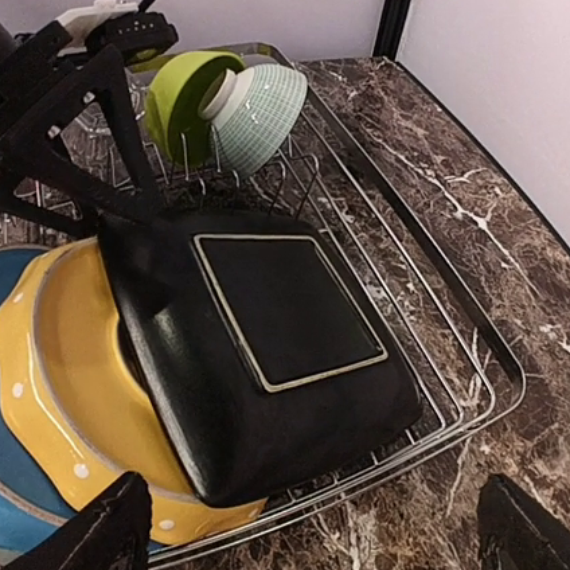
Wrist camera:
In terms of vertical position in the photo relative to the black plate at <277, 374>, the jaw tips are further down.
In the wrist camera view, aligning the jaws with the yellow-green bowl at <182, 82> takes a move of 10.6 cm to the left and 7.6 cm up.
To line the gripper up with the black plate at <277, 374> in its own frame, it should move 1.9 cm to the left and 5.7 cm down.
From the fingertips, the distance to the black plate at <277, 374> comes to 13.3 cm.
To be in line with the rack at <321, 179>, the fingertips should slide 0.6 cm to the right.
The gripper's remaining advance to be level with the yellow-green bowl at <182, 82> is 30.3 cm.
